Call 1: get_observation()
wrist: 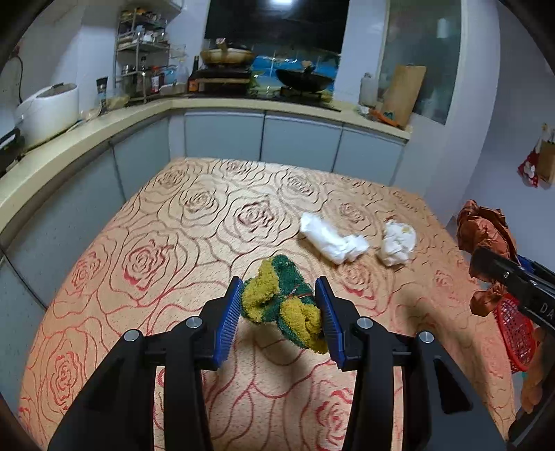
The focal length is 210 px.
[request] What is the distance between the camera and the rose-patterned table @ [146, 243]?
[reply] 24.9 cm
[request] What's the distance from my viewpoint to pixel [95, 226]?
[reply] 41.2 cm
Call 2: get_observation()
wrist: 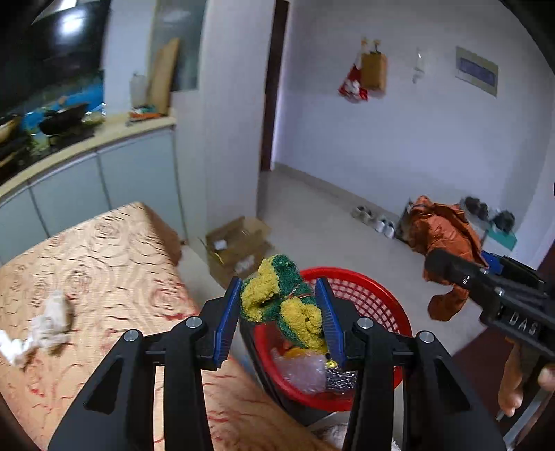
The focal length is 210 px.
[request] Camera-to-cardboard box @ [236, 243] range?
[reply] 101.6 cm
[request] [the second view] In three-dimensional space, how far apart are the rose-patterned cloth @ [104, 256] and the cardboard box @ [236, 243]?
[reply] 76.0 cm
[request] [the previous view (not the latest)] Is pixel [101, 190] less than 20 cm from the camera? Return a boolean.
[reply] False
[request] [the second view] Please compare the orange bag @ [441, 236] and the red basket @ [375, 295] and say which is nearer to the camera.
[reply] The orange bag
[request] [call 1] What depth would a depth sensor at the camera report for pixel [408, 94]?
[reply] 79.3 cm
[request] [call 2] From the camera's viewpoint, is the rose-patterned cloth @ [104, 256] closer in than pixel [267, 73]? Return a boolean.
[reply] True
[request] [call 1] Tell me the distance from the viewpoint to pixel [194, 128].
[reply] 83.6 cm
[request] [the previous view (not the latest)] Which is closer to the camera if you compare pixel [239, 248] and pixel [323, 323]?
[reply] Pixel [323, 323]
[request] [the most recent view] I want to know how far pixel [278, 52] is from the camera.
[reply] 158.3 cm
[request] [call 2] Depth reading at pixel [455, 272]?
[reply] 9.7 cm
